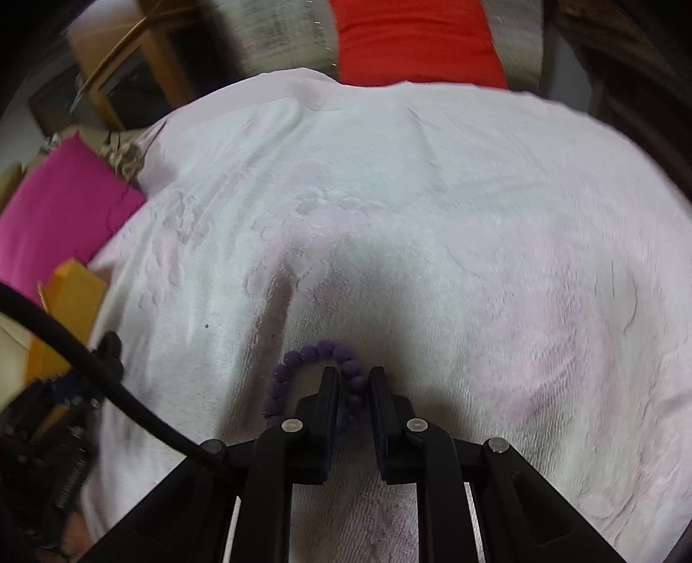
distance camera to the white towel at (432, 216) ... 159 mm
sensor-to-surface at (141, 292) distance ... 199 mm
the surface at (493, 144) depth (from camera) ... 199 mm
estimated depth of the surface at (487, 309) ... 125 mm
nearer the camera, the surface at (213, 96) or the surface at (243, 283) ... the surface at (243, 283)
